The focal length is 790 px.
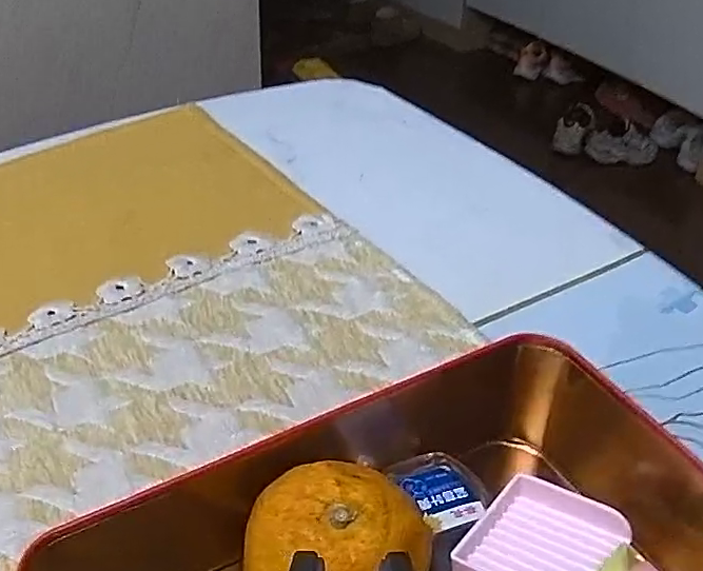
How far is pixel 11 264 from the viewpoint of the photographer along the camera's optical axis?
380 mm

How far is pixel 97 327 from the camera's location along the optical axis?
34.5 cm

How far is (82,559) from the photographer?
0.194 meters

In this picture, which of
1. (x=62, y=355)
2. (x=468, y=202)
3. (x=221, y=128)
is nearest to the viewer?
(x=62, y=355)

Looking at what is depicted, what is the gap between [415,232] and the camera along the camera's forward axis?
0.415 meters

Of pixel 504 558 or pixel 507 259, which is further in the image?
pixel 507 259

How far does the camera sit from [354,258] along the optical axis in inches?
15.37

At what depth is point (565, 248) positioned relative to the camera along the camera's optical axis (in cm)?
41.3

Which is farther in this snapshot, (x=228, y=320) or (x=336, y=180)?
(x=336, y=180)

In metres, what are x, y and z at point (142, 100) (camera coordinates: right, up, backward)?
(-0.340, 0.310, -1.251)

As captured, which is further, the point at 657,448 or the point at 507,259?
the point at 507,259

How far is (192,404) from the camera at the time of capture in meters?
0.310

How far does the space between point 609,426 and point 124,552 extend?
15.3 centimetres

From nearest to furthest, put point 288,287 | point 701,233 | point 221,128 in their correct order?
point 288,287 < point 221,128 < point 701,233

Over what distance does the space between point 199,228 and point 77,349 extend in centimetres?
10.4

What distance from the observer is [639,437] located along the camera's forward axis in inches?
9.09

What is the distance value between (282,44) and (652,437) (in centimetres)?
247.8

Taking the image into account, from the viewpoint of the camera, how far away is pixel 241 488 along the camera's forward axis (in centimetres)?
21.8

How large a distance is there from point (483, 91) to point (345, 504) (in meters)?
2.328

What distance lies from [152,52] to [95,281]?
37.14 inches

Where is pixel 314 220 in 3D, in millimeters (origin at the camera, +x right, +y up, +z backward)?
(-19, 34, -414)

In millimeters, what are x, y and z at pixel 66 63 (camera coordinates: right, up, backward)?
(-435, 351, -1137)

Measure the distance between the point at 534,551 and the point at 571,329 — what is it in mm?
156
